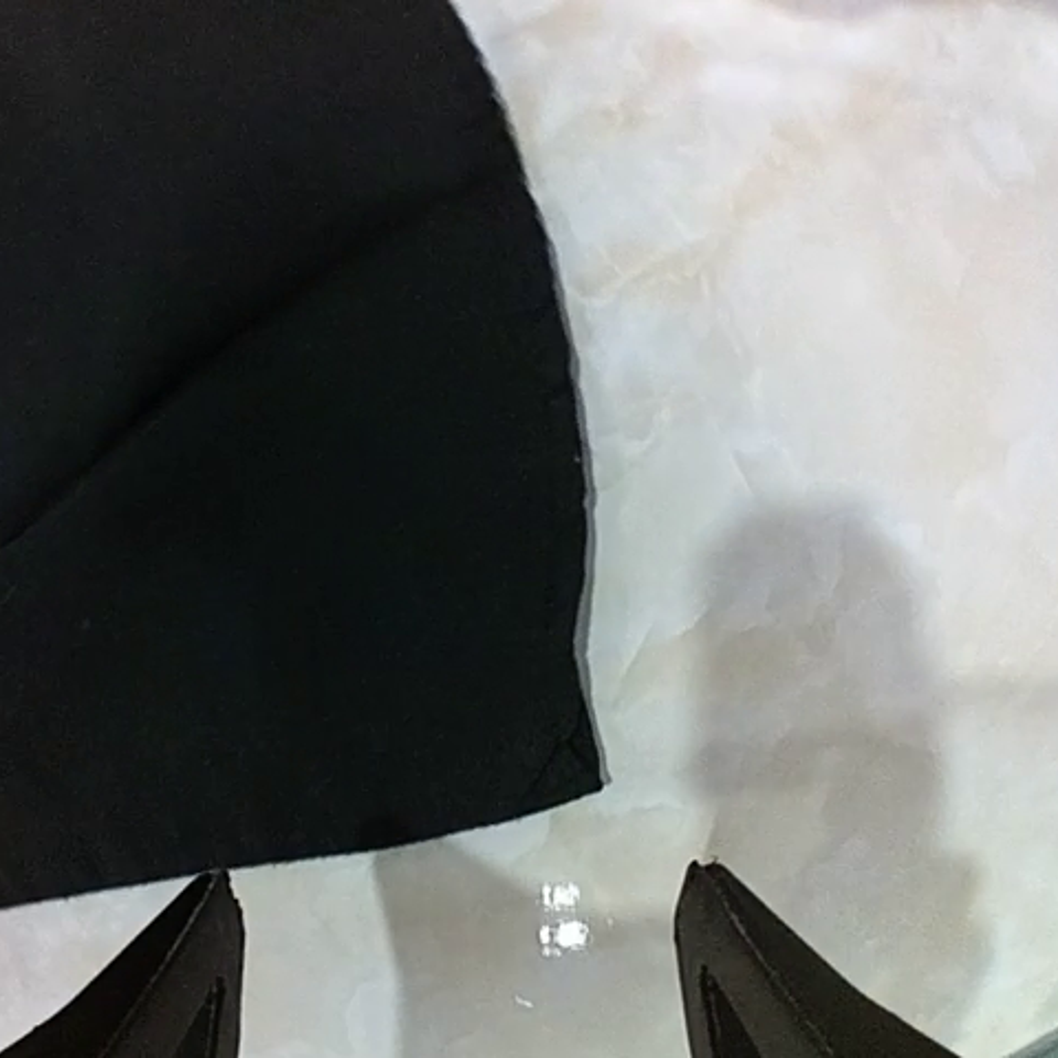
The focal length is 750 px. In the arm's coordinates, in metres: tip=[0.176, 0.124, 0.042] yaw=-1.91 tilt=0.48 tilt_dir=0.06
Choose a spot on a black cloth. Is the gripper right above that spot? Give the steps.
Black cloth: pixel (166, 474)
Spot straight below the gripper: (499, 816)
Gap right in the image ≈ -0.063 m
Gap up in the image ≈ 0.065 m
Image right, in the arm's axes = (cos(yaw), sin(yaw)) = (cos(-1.91), sin(-1.91)) = (-0.333, -0.943)
Image up, in the arm's axes = (-sin(yaw), cos(yaw)) = (0.943, -0.333)
Move = gap right × image right + gap up × image up = -0.063 × (-0.333, -0.943) + 0.065 × (0.943, -0.333) = (0.082, 0.038) m
Target = tip + move = (0.176, 0.124) + (0.082, 0.038) = (0.258, 0.162) m
Distance to move = √(0.082² + 0.038²) = 0.090 m
Lined up (within 0.02 m)? 0.090 ≥ 0.02, so no
